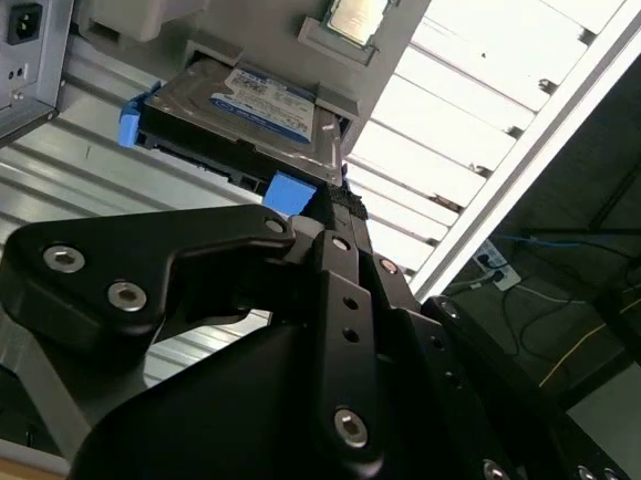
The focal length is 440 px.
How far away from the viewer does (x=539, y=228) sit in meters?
1.351

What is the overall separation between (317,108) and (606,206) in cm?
130.6

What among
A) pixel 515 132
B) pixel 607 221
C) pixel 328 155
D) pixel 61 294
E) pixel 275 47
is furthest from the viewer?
pixel 607 221

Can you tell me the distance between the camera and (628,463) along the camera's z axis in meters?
1.542

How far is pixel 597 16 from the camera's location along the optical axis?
1.033 ft

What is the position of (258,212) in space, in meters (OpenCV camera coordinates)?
(-0.016, -0.007, 0.114)

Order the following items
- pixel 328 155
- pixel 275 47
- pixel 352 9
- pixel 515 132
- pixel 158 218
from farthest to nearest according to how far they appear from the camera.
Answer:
pixel 515 132 > pixel 275 47 > pixel 352 9 > pixel 328 155 > pixel 158 218

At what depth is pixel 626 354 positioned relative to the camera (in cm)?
163.5

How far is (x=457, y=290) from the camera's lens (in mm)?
1490

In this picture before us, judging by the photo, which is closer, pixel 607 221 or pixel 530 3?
pixel 530 3

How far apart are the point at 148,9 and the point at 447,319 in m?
0.176

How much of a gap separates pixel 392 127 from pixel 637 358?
1331 millimetres

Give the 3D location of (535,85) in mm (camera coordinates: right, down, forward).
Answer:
(167, -120, 344)

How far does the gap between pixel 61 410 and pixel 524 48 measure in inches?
14.43

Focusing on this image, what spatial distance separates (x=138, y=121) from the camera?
0.642 ft

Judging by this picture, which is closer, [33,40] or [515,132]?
[33,40]

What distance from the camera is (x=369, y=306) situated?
97 millimetres

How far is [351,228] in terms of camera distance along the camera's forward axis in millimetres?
142

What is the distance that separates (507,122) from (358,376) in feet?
1.118

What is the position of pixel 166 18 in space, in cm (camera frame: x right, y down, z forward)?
(-7.6, -10.9, 21.1)

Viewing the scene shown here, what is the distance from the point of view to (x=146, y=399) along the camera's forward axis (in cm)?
6.1

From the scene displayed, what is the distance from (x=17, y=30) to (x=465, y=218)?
376 millimetres
